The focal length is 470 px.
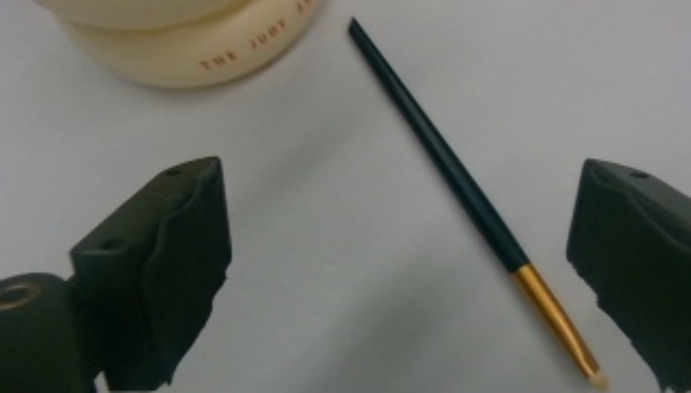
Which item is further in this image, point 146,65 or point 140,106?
point 140,106

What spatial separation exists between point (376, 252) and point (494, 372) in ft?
0.17

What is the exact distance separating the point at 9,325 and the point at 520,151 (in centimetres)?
14.6

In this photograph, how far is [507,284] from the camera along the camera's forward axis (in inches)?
5.69

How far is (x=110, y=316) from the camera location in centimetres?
7.2

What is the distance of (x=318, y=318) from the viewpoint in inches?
5.80

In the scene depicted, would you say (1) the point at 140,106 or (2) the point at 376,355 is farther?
(1) the point at 140,106

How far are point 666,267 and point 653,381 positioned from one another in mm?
81

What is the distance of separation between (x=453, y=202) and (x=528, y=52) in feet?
0.22

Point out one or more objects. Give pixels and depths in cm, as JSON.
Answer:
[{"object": "thin dark brush", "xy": [449, 157], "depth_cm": 15.7}]

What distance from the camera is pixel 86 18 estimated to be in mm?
139

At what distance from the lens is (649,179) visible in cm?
8.7

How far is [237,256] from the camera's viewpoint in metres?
0.16

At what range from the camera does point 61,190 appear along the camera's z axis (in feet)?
0.56

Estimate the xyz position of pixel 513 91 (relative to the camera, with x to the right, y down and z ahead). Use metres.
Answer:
(0.061, -0.038, 0.166)

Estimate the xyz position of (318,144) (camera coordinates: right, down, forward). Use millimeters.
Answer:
(-9, -18, 167)

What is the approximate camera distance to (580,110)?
0.16 metres
